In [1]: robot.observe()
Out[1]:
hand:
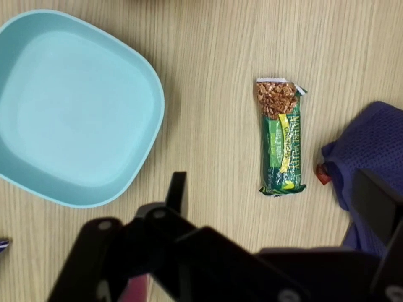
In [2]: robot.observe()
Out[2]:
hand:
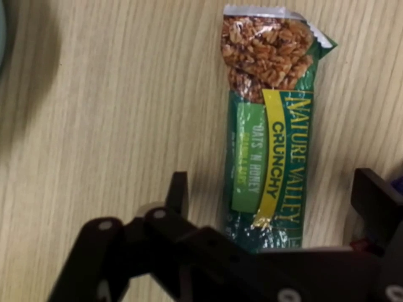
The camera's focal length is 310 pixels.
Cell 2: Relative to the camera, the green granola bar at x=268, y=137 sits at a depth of 0.144 meters.
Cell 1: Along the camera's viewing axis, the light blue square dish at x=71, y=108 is 0.349 meters out.
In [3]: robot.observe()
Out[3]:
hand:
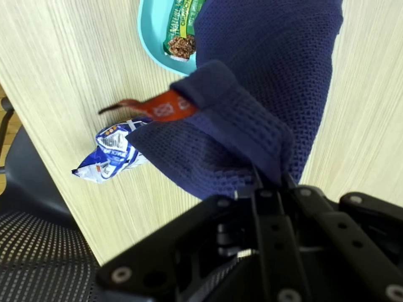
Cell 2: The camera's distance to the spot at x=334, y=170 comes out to 0.167 meters.
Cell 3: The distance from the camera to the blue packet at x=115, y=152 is 0.449 meters.
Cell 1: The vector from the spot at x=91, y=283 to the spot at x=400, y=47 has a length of 0.399 meters.
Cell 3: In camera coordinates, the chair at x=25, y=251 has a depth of 0.855 meters.
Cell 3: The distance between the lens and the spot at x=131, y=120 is 0.450 meters.
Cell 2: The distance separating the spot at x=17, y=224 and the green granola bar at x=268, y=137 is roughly 0.150 meters.
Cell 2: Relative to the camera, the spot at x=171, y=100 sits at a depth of 0.167 meters.
